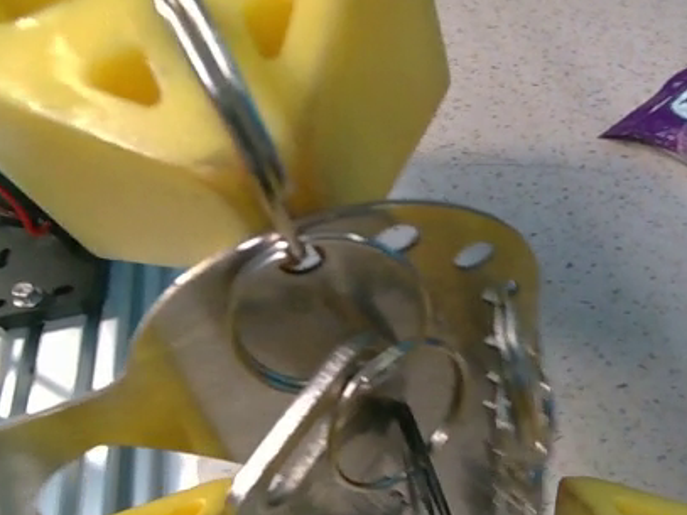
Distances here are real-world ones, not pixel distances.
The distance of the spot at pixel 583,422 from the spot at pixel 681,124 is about 19.5cm.
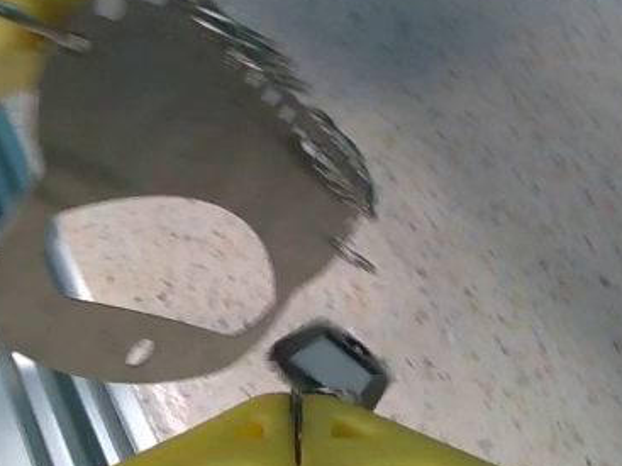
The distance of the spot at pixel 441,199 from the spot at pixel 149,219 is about 14.4cm.
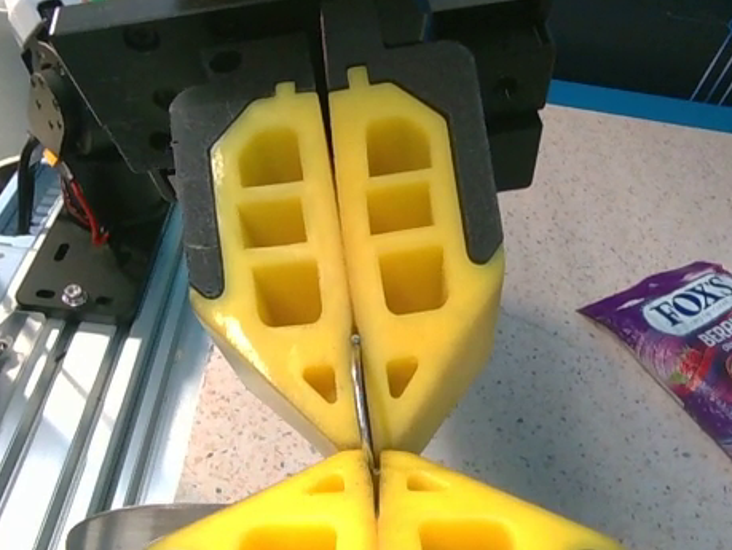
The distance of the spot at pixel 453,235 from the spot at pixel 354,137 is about 2.3cm.
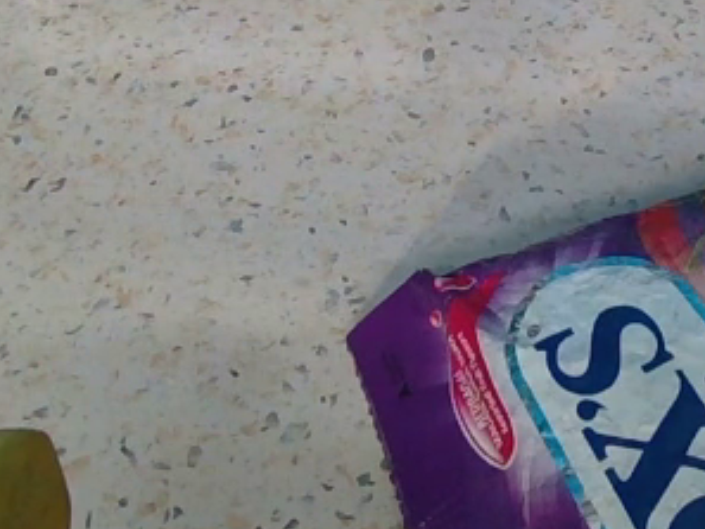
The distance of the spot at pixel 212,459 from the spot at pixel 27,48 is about 13.8cm.
